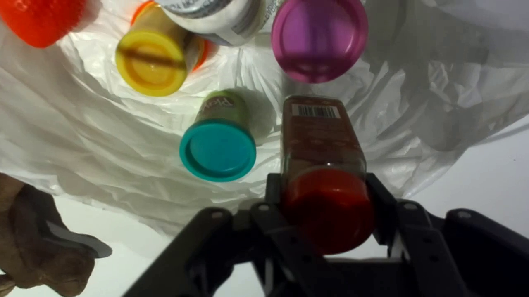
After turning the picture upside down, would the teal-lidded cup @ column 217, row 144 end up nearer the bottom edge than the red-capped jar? Yes.
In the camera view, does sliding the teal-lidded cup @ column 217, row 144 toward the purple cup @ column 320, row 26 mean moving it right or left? Right.
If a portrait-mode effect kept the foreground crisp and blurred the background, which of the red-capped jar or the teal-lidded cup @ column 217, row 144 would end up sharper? The red-capped jar.
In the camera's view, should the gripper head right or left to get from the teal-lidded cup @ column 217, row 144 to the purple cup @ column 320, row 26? Right.
